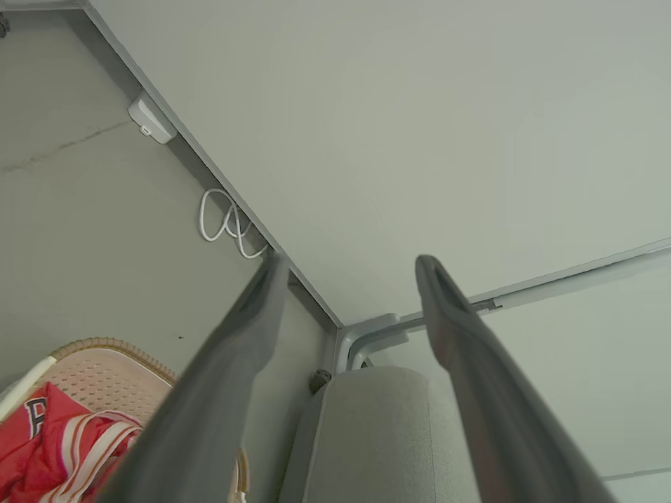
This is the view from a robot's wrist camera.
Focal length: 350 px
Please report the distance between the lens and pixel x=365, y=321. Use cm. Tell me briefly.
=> Along the camera's viewing axis, pixel x=365, y=321 is 97.5 cm out.
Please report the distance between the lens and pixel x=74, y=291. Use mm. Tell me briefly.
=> Pixel x=74, y=291 appears at a camera distance of 507 mm.
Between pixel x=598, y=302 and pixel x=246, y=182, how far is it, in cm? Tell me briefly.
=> Pixel x=246, y=182 and pixel x=598, y=302 are 88.4 cm apart.
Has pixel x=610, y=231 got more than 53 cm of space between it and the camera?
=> yes
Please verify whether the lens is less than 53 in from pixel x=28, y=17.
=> yes
